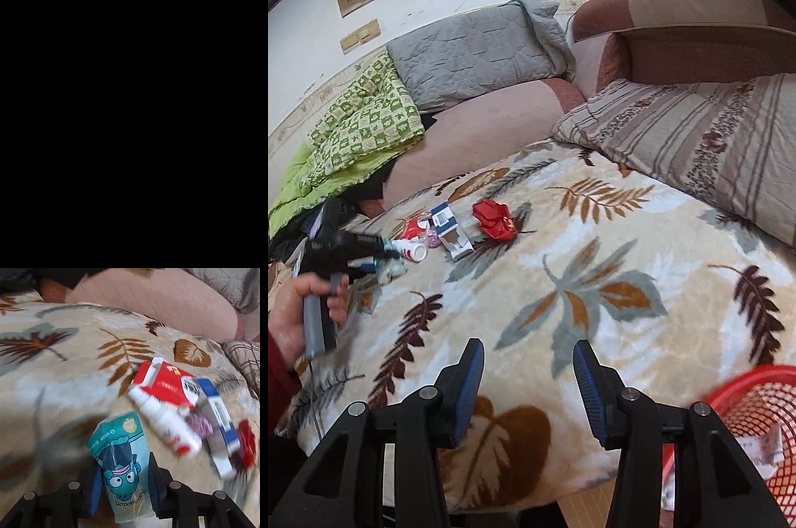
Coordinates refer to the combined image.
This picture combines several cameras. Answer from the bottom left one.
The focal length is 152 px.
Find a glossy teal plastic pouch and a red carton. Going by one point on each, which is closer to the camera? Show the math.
Glossy teal plastic pouch: at (123, 463), depth ≈ 9.4 cm
Red carton: at (165, 387), depth ≈ 17.2 cm
Compare the depths: 9.4 < 17.2
Closer: glossy teal plastic pouch
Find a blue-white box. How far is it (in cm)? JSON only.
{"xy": [220, 423], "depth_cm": 16.3}
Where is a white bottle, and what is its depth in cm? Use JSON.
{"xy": [165, 423], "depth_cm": 15.0}
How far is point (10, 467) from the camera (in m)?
0.092
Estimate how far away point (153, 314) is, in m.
0.352
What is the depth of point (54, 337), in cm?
18.1
